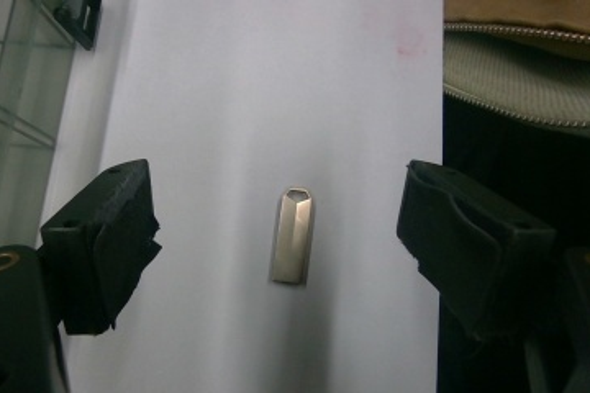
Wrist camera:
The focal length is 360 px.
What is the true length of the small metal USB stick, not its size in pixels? Based on the photo, the length of the small metal USB stick is estimated at 0.04 m.
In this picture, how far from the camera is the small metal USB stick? The small metal USB stick lies at roughly 0.14 m from the camera.
